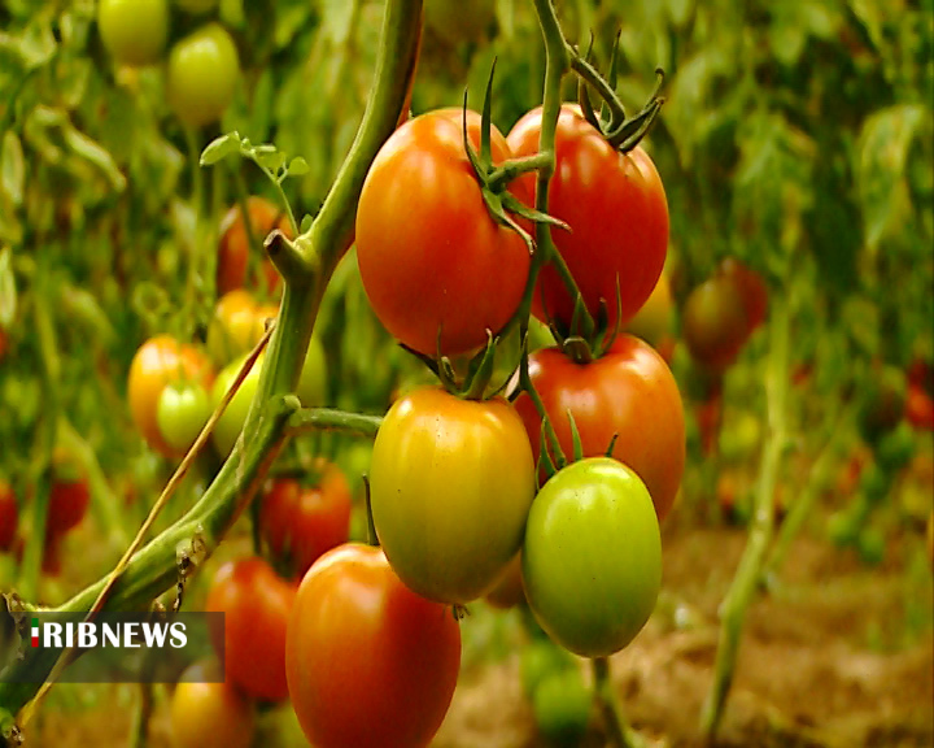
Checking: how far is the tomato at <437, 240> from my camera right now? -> 491 millimeters, roughly.
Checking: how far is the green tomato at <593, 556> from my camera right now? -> 477 millimeters, roughly.
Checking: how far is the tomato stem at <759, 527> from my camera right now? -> 1184 millimeters, roughly.
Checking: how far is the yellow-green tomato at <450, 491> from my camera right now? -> 480 millimeters, roughly.
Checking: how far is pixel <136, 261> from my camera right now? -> 1158 millimeters, roughly.
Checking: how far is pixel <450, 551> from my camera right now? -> 481 millimeters, roughly.
